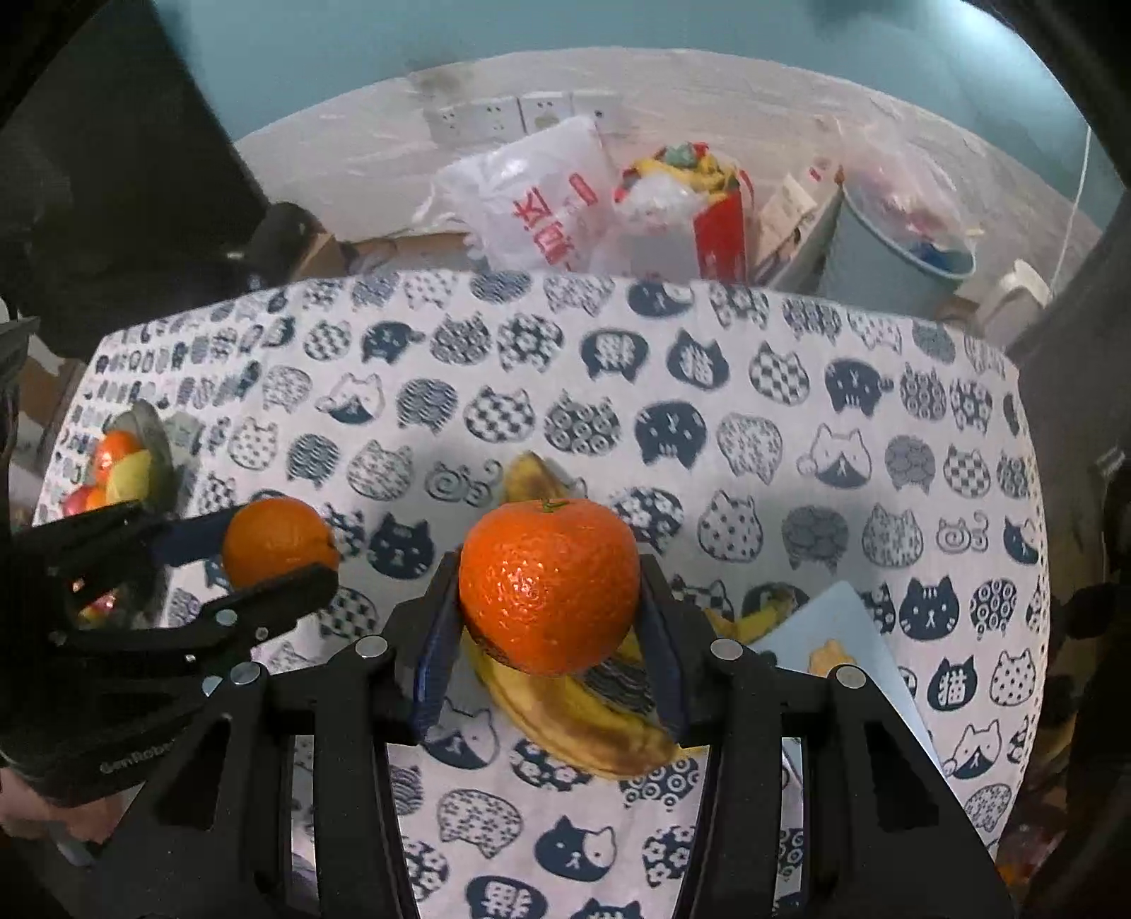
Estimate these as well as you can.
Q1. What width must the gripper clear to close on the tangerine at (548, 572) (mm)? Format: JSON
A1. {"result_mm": 43}

